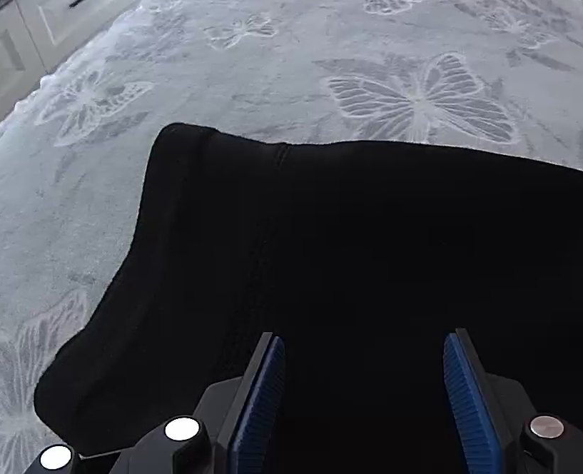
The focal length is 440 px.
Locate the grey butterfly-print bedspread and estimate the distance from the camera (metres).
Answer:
(400,39), 0.333 metres

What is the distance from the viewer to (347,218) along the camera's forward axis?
0.186m

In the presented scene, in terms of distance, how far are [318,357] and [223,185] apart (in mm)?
87

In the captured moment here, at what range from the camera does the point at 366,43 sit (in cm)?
33.3

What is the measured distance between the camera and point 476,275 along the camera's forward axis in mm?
174

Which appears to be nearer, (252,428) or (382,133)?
(252,428)

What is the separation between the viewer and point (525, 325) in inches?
6.39

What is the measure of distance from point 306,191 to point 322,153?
2.1cm

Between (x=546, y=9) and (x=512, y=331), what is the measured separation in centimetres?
38.5

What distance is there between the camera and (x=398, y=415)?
0.152 metres

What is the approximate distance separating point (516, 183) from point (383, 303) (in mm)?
83

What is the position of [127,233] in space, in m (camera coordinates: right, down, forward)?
(-0.096, -0.002, 0.244)

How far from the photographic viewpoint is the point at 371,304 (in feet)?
0.575

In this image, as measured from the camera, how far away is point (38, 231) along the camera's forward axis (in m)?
0.257

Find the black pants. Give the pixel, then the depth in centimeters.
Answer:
(435, 269), 17.7 centimeters

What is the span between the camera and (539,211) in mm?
179

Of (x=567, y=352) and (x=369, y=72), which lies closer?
(x=567, y=352)

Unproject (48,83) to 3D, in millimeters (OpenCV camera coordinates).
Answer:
(-252, -150, 382)

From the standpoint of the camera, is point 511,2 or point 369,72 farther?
point 511,2
